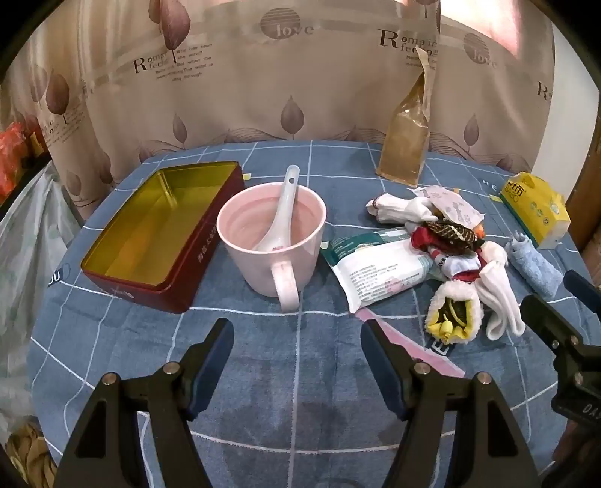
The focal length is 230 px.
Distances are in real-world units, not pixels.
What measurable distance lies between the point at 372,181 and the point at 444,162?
0.234m

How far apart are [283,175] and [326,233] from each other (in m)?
0.158

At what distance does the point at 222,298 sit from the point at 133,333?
11.6 centimetres

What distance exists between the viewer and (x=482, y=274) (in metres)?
0.170

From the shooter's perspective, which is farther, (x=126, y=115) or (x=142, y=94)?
(x=126, y=115)

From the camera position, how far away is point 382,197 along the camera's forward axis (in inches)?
10.45

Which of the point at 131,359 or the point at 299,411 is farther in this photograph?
the point at 131,359

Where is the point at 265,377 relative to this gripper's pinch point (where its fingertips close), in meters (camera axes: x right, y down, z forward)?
(-0.025, 0.064, 0.041)

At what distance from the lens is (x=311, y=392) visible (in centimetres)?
16.1

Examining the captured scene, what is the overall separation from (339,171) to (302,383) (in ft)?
1.110

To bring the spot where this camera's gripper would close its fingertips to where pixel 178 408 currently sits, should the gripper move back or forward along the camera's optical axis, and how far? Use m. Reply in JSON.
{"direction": "back", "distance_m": 0.076}

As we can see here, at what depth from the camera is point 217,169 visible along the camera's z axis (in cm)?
33.9

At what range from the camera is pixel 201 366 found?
7.3 centimetres

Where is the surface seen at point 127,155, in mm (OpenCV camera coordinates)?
(-486, -299, 485)

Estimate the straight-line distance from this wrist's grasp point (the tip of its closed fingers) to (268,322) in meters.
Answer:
0.087

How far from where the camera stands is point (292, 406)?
0.154 m

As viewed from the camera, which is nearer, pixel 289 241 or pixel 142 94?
pixel 289 241

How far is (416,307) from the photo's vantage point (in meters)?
0.211

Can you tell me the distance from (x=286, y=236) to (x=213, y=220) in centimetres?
9.8

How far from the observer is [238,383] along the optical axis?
16.9 centimetres

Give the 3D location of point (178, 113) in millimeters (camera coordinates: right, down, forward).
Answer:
(-283, -351, 423)

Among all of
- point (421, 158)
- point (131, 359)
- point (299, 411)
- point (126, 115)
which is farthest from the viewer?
point (126, 115)

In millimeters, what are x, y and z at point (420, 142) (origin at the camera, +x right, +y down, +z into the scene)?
(191, -180, 285)

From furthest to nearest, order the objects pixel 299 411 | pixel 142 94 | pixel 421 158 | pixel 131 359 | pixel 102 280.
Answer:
pixel 142 94 → pixel 421 158 → pixel 102 280 → pixel 131 359 → pixel 299 411

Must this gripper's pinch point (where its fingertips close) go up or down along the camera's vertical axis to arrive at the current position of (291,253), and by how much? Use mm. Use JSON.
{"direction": "up", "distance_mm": 38}

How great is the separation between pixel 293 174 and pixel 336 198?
0.432 ft

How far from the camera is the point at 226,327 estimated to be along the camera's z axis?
0.101m
